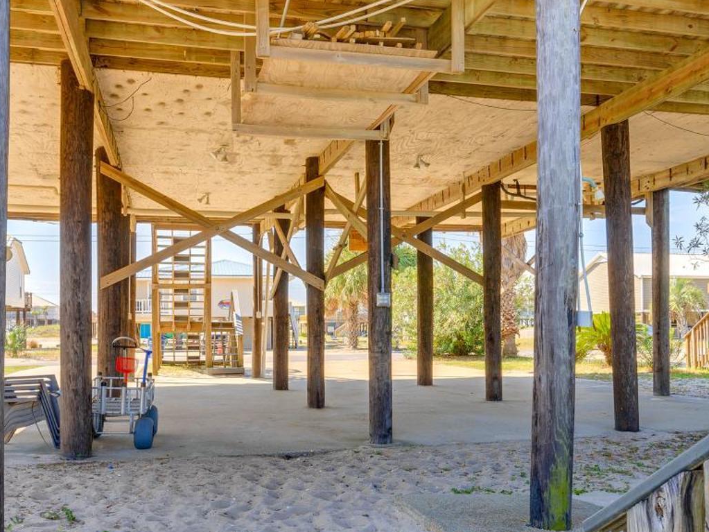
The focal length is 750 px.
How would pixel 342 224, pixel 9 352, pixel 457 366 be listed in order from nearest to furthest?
pixel 342 224, pixel 457 366, pixel 9 352

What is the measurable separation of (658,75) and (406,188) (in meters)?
6.43

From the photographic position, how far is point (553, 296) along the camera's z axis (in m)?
4.11

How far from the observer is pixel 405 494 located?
507 centimetres

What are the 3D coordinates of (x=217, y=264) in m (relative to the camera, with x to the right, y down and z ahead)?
(-8.17, 0.01, 44.93)

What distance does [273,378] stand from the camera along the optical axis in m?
14.2

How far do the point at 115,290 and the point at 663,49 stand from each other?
6713 millimetres

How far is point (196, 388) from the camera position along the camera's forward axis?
46.3 ft

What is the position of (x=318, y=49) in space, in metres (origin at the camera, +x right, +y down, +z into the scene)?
(-0.23, -1.41, 5.04)

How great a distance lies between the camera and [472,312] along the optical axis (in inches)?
920

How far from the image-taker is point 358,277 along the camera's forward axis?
32.2 m

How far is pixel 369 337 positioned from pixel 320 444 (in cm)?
123

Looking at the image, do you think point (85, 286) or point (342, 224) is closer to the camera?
point (85, 286)

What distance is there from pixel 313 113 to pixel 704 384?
10.7m

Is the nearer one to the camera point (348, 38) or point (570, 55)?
point (570, 55)

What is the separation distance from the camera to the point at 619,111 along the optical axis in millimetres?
8082

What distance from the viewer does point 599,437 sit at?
7.70 m

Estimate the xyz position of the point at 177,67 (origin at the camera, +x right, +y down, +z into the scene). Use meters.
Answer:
(-1.72, -1.90, 7.47)

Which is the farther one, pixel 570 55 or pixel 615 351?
pixel 615 351

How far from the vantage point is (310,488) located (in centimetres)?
538

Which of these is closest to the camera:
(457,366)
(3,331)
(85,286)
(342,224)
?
(3,331)

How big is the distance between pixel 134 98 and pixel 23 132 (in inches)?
86.5

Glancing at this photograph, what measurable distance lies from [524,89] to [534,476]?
513 cm
